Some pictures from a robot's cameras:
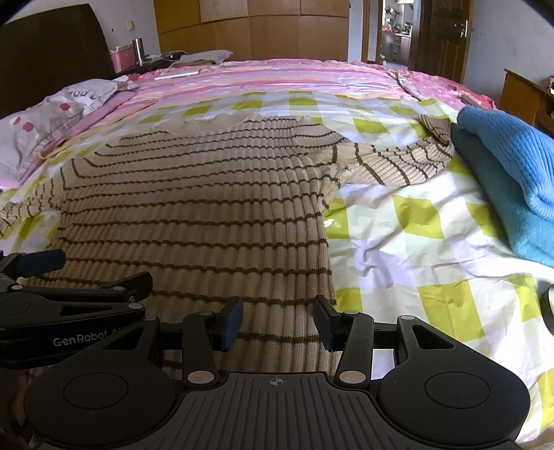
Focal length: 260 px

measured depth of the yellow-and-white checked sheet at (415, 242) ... 8.8 in
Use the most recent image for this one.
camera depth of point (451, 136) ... 14.3 in
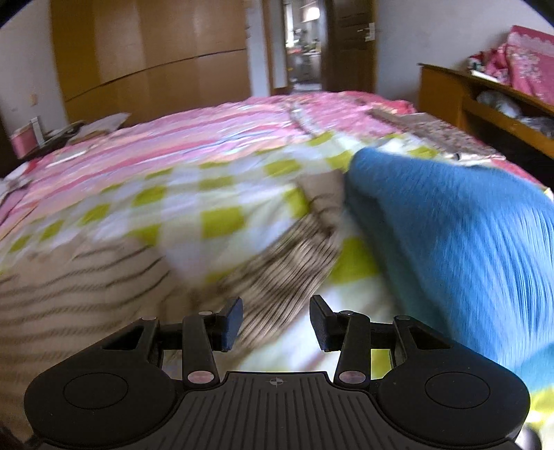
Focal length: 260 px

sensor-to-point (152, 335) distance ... 2.8 in
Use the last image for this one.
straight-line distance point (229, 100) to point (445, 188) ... 86.4 in
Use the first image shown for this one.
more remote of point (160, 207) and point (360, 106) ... point (360, 106)
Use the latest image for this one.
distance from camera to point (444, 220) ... 4.7 in
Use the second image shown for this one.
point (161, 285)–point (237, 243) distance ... 3.6 in
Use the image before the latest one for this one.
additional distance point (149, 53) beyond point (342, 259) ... 54.3 in
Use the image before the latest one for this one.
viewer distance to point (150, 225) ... 9.4 in
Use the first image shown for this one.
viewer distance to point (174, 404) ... 1.8 in
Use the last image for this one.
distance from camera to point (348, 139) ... 18.9 in
